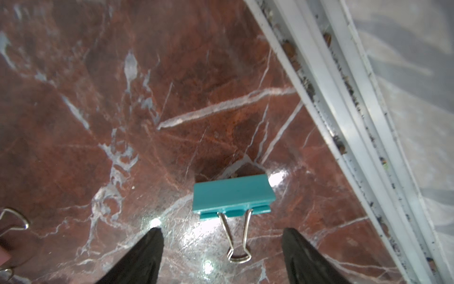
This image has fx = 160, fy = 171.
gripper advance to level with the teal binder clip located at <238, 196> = 1.1 cm
